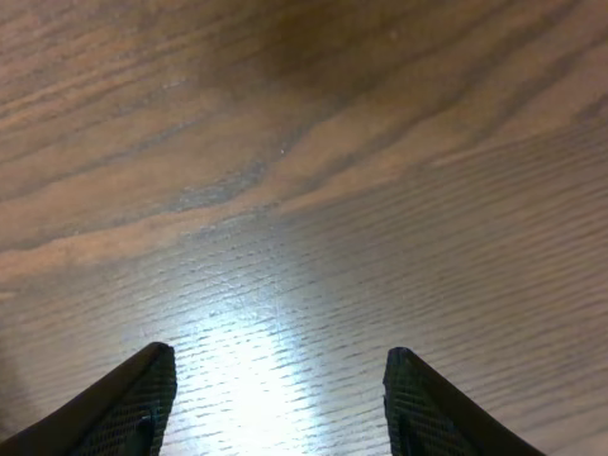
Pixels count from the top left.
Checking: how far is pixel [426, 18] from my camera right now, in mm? It's roughly 179 mm from the lens.
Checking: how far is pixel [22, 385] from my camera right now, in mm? It's roughly 209 mm from the lens.
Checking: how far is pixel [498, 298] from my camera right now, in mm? It's roughly 204 mm from the lens.
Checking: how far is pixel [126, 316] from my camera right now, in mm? It's roughly 202 mm from the lens.
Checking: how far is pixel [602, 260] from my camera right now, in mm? It's roughly 201 mm from the lens.
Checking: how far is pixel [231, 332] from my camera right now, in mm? It's roughly 205 mm from the lens.
